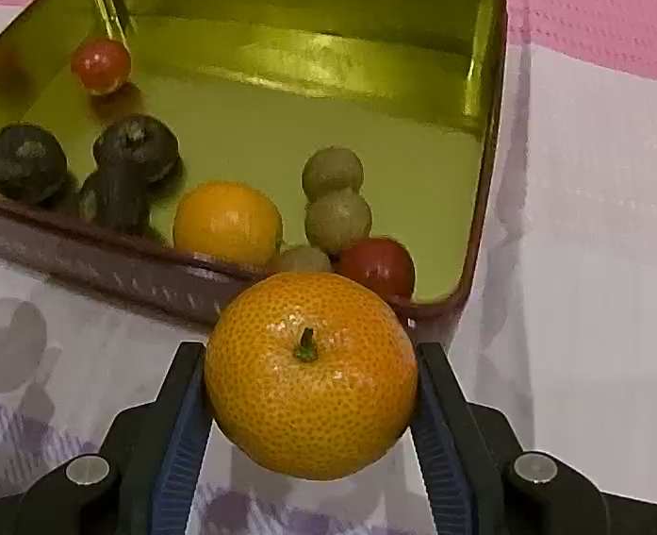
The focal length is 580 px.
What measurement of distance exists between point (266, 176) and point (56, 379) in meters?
0.123

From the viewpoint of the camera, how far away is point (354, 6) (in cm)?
27.8

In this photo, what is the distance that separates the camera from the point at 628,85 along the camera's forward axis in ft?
0.908

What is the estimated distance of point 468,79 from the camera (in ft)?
0.914

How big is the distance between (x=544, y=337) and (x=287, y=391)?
137mm

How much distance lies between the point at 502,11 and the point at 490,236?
3.96 inches

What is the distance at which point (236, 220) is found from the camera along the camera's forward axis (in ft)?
0.653

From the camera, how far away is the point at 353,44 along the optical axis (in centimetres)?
29.4

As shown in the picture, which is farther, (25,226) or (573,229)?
(573,229)

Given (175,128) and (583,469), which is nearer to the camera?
(583,469)

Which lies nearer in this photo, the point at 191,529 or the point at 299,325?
the point at 299,325

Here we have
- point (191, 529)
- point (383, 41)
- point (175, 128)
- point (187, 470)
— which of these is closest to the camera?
point (187, 470)

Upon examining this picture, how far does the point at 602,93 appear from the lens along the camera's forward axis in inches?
10.71

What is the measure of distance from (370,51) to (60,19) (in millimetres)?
176

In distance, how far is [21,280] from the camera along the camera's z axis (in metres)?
0.226

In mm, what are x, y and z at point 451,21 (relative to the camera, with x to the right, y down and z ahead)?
(62, -121, 266)

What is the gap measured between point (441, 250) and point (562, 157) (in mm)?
79

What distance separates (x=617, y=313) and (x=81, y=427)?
207mm

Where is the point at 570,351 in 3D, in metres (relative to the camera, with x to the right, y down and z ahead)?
(0.090, 0.033, 0.202)

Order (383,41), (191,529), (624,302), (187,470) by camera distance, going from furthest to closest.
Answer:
(383,41) > (624,302) > (191,529) > (187,470)

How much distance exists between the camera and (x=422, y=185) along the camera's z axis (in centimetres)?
24.5

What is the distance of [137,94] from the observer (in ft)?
0.929

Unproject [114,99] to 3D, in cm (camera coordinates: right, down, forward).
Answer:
(-11.3, -8.7, 28.2)
